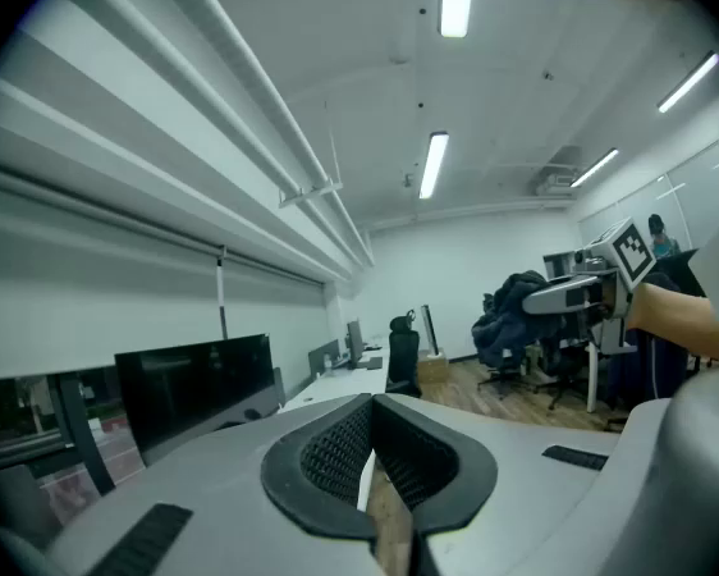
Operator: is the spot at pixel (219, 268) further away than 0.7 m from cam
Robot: yes
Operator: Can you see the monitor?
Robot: yes
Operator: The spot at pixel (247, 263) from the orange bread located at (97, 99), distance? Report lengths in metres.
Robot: orange bread not found
